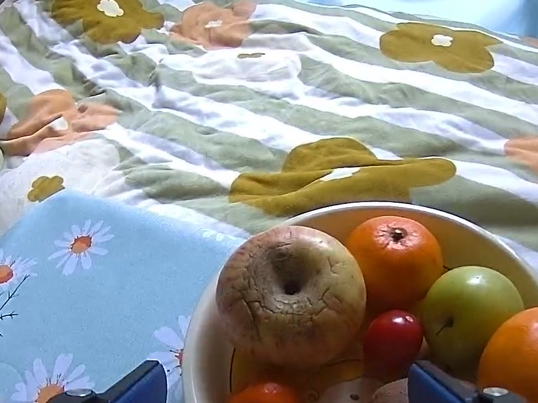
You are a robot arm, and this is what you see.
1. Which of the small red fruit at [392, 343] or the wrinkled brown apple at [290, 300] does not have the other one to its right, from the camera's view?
the small red fruit
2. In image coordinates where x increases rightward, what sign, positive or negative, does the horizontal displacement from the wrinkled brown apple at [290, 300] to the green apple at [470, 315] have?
positive
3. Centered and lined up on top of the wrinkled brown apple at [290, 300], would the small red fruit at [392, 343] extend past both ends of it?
no
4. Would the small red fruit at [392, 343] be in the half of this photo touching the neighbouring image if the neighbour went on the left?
no
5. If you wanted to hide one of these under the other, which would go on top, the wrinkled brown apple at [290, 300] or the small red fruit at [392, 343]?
the wrinkled brown apple
